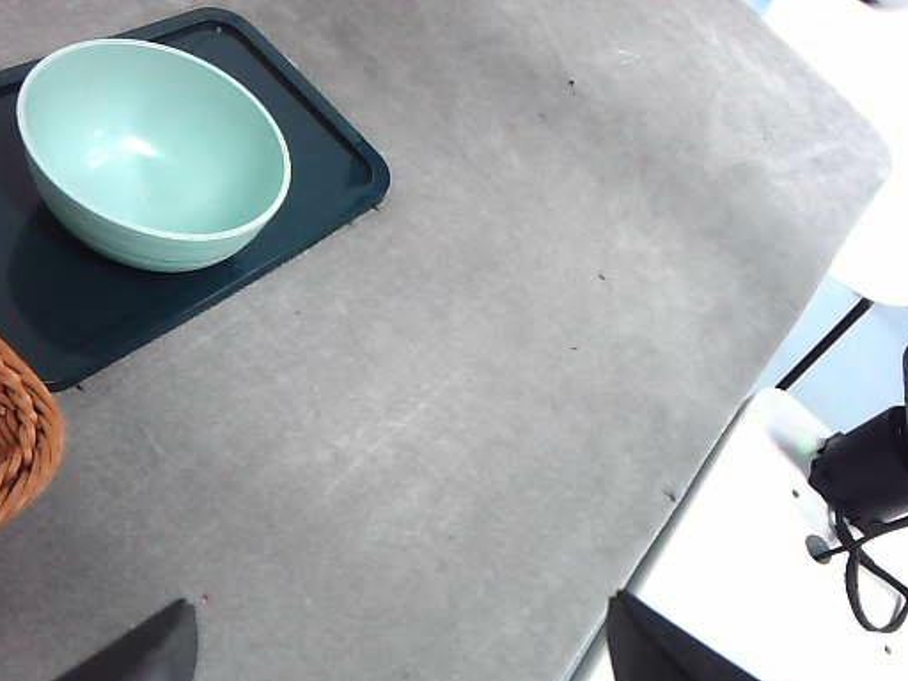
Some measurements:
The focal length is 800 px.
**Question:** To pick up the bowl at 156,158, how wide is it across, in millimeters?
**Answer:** I'd put it at 121 millimeters.

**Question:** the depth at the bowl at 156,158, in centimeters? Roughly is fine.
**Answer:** Approximately 43 centimeters.

